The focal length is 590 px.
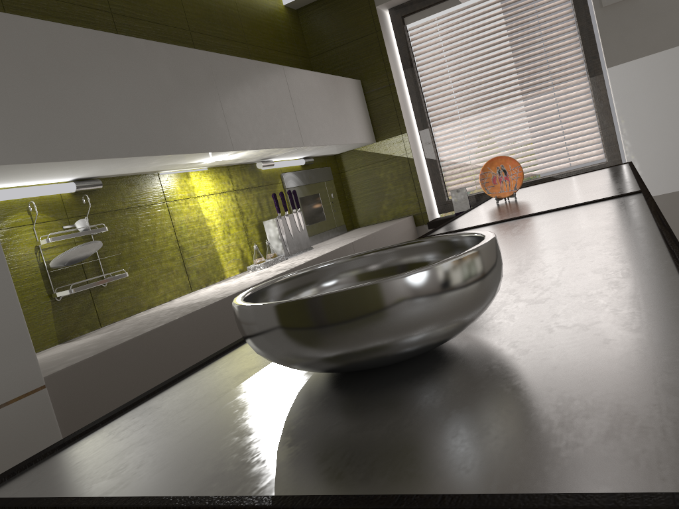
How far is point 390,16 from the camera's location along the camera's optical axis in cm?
400

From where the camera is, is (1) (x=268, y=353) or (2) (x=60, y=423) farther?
(2) (x=60, y=423)

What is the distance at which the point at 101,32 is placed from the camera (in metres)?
1.97

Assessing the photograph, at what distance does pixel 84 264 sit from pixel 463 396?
1.94 m

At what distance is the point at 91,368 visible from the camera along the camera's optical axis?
153 centimetres

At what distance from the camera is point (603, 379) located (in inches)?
17.8

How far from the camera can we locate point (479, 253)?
1.90 feet

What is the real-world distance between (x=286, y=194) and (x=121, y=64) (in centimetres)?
156

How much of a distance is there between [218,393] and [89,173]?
164 centimetres

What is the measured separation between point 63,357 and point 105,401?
213mm

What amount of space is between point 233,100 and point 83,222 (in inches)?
34.3

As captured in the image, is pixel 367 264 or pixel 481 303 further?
pixel 367 264

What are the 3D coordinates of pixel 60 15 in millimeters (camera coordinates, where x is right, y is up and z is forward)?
(-1069, 916, 2254)

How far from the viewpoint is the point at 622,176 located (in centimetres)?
220

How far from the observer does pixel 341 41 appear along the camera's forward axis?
4014 mm

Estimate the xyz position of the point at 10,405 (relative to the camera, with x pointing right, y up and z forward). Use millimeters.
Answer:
(-740, -341, 1322)

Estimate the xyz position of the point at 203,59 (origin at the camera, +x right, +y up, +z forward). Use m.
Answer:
(-0.57, 0.81, 2.45)

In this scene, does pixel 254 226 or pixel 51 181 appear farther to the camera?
pixel 254 226

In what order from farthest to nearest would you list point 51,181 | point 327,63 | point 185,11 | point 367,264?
point 327,63 > point 185,11 > point 51,181 > point 367,264

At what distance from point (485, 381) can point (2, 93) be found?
5.27ft

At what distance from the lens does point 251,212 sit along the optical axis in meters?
3.14

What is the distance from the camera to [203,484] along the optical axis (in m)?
0.45

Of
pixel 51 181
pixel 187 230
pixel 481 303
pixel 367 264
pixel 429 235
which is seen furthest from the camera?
pixel 187 230
